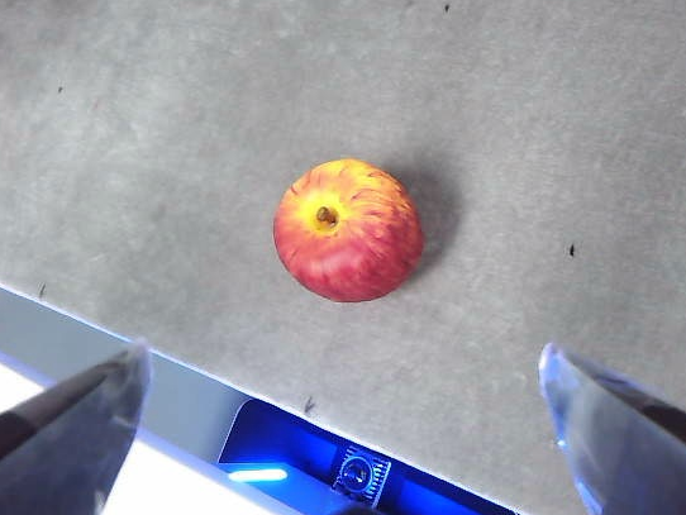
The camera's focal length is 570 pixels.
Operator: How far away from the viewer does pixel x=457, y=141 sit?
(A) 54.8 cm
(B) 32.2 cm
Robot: B
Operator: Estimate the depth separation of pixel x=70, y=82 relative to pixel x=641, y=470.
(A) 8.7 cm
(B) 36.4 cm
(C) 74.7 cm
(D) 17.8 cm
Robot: B
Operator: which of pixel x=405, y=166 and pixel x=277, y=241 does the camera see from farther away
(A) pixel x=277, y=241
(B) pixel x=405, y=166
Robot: B
